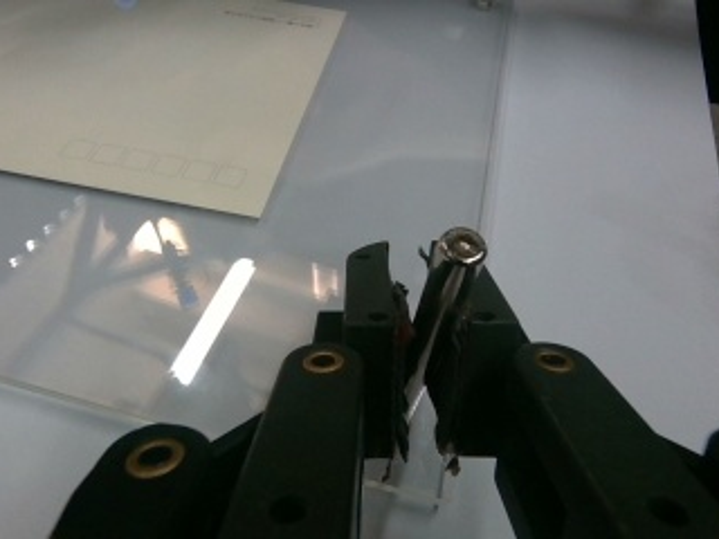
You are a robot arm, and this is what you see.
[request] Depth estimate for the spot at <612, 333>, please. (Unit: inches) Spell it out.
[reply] five inches
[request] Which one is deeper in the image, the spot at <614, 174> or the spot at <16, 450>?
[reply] the spot at <614, 174>
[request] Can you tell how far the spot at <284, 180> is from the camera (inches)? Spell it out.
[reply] six inches
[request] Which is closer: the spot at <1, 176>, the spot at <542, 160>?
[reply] the spot at <1, 176>
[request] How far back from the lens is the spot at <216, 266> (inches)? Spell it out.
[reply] six inches
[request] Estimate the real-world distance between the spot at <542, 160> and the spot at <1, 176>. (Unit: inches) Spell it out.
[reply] seven inches
